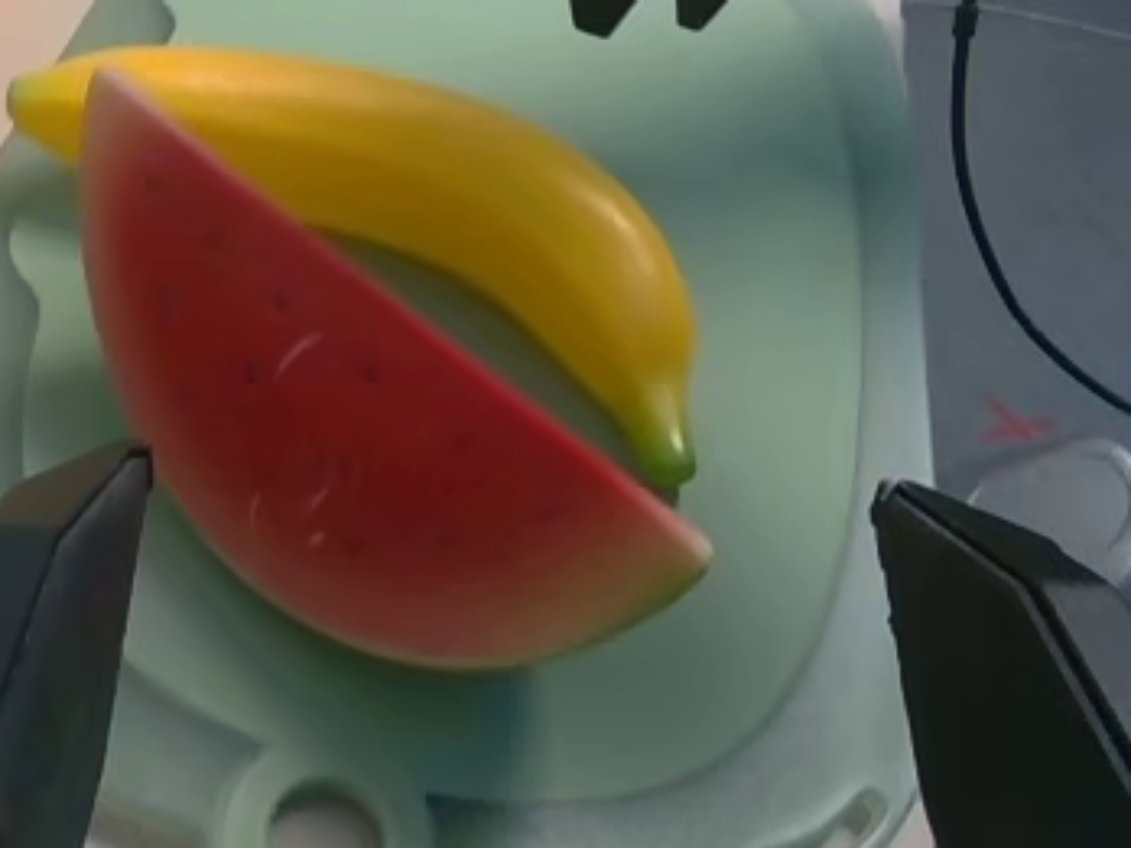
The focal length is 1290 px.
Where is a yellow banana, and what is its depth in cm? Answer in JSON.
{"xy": [411, 167], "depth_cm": 25.1}
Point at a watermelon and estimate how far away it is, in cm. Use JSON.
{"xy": [381, 485], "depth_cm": 18.1}
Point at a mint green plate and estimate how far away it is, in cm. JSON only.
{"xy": [700, 774], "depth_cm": 21.2}
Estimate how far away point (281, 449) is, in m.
0.189
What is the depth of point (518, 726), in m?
0.209
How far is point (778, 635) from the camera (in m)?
0.231
